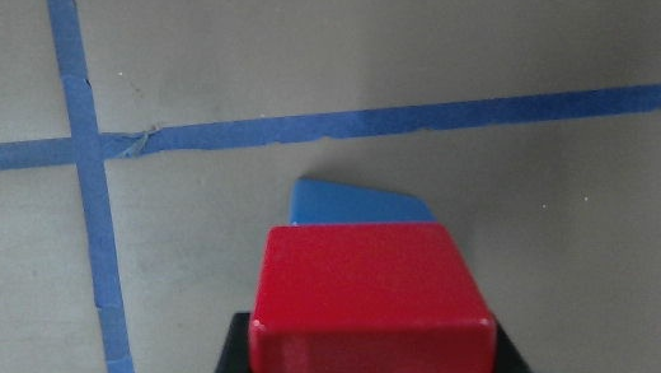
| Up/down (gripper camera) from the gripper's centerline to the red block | up |
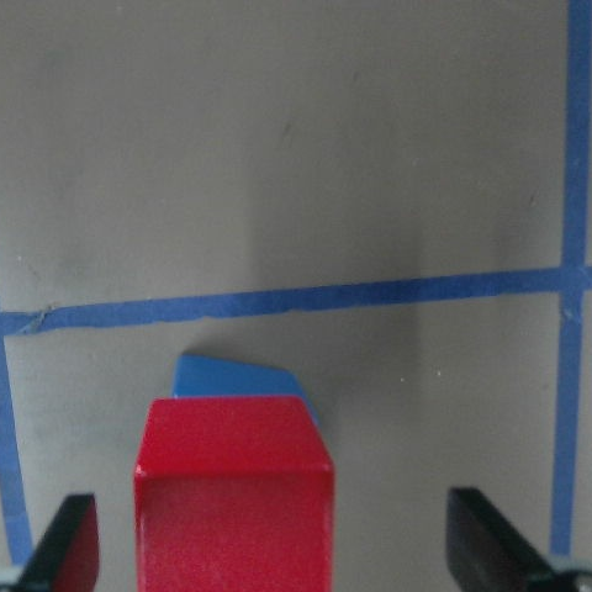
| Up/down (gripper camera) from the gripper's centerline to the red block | up |
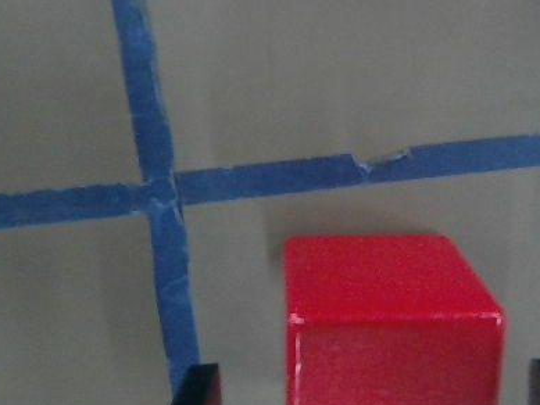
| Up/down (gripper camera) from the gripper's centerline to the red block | up |
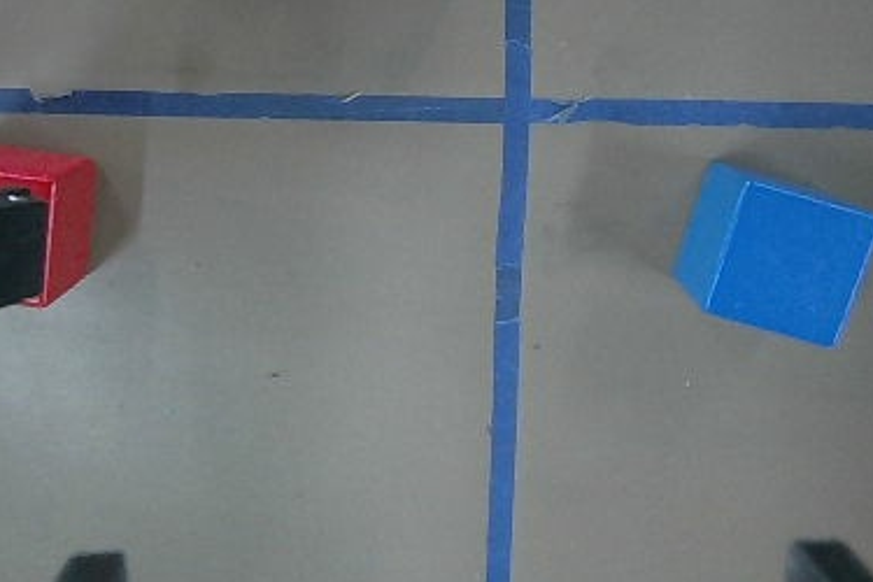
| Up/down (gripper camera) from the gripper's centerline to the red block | up |
